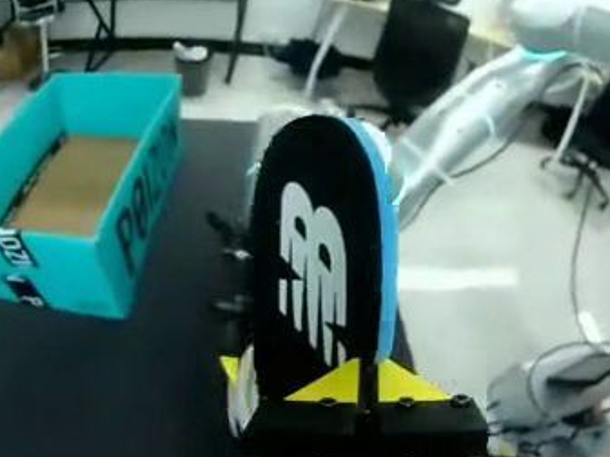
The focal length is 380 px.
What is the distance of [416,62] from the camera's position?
1821 millimetres

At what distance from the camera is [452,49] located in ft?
5.491

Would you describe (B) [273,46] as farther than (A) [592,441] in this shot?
Yes

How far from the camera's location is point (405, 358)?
1.658 feet

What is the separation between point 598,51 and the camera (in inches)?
14.55

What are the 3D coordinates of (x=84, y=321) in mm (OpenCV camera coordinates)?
(-312, 129, 460)

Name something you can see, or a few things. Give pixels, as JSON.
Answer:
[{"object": "insole", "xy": [314, 262]}]

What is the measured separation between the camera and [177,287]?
0.532 metres

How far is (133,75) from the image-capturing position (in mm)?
629

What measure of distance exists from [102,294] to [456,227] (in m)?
1.783

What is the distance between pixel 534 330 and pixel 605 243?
1198mm

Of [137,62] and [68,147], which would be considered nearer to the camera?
[68,147]

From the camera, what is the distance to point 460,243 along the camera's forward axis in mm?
1798

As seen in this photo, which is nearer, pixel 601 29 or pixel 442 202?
pixel 601 29

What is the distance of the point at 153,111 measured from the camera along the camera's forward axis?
0.688 m

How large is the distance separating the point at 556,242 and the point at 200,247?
2.139m

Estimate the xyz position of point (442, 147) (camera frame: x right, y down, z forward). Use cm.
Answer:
(19.3, -11.6, 51.2)

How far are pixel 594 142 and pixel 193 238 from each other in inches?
119.71
